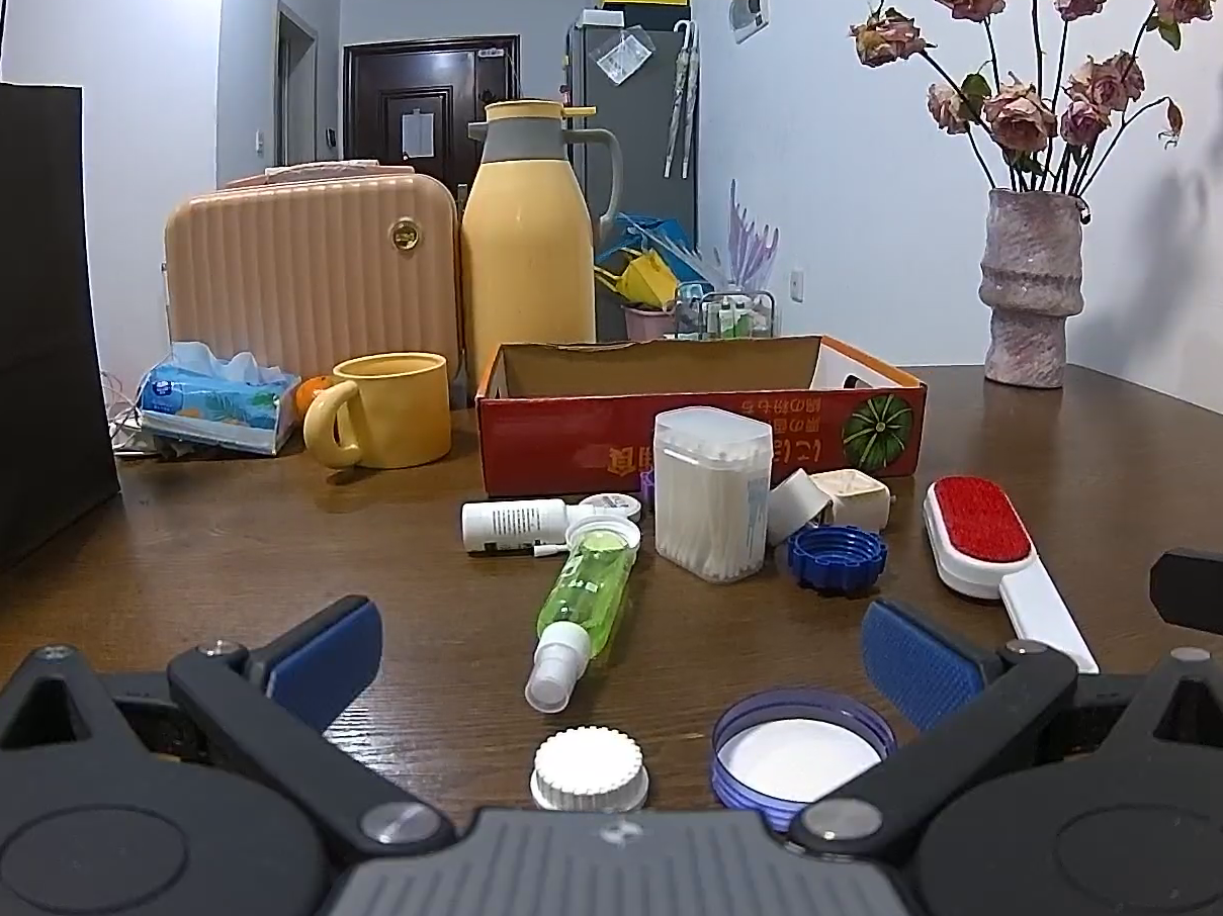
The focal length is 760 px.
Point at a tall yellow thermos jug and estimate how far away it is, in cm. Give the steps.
Location: (528, 233)
Edge pixels: (461, 239), (594, 249)
Span in the image = sqrt((594 - 461)**2 + (249 - 239)**2) = 133 px
True span ~ 13.6 cm
Distance = focal length * true span / span in the image = 760 * 13.6 / 133 = 77.7 cm
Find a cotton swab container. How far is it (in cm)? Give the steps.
Location: (714, 456)
Edge pixels: (713, 407), (713, 581)
Span in the image = 581 - 407 = 174 px
True span ~ 9.4 cm
Distance = focal length * true span / span in the image = 760 * 9.4 / 174 = 41.1 cm
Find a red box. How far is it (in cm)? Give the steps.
Location: (562, 415)
Edge pixels: (477, 421), (922, 407)
Span in the image = sqrt((922 - 477)**2 + (421 - 407)**2) = 445 px
True span ~ 31.9 cm
Distance = focal length * true span / span in the image = 760 * 31.9 / 445 = 54.5 cm
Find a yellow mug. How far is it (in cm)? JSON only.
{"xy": [387, 401], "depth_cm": 56.1}
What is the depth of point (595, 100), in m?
3.100
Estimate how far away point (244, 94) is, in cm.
272.9
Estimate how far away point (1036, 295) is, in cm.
78.5
